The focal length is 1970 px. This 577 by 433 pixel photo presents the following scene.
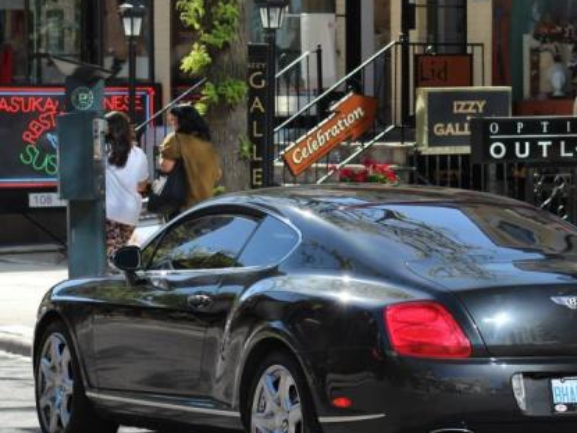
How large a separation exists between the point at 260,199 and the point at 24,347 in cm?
649

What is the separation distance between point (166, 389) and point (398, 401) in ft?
6.26

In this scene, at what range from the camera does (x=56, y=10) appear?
3193 centimetres

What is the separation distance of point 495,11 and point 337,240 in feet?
50.3

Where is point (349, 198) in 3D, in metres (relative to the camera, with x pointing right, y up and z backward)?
(0.31, 0.09, -9.82)

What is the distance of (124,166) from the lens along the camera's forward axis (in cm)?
1746

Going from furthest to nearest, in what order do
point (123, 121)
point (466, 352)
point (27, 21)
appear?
point (27, 21) > point (123, 121) > point (466, 352)

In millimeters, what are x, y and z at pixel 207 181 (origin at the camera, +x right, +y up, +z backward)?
(-700, 302, -17108)

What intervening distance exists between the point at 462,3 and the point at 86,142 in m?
9.78

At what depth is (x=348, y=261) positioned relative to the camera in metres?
8.96

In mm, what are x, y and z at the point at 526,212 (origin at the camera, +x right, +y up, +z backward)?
(1198, 21, -9902)

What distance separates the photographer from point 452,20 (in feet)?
83.9

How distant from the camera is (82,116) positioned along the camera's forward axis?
16.7m

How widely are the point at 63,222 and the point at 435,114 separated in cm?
618

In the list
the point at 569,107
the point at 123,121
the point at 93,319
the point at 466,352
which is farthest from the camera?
the point at 569,107

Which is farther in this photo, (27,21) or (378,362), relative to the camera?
(27,21)

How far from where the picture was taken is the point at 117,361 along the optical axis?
1034 cm

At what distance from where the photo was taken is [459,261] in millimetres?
8896

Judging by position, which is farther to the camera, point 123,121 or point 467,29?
point 467,29

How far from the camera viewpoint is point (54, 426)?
10.9 m

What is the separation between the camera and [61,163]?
1678cm

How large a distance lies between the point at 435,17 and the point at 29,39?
871 cm

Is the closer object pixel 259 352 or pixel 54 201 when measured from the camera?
pixel 259 352
